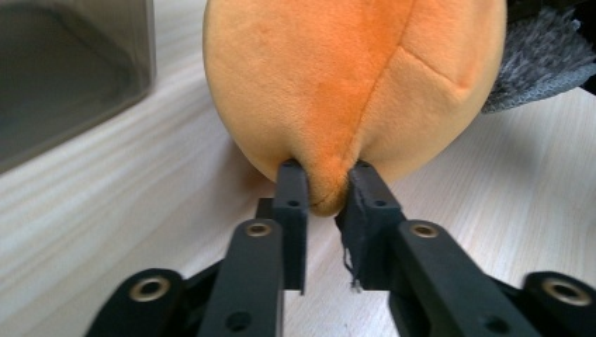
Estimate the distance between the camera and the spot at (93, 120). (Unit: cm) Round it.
15 centimetres
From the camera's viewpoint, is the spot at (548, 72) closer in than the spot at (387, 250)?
no
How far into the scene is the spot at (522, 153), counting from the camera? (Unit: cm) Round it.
22 centimetres
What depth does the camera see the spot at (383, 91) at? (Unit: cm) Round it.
9 centimetres
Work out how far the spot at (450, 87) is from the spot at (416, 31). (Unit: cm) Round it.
2 centimetres
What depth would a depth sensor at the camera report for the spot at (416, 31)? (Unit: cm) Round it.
9 centimetres
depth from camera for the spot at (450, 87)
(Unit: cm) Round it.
9 centimetres
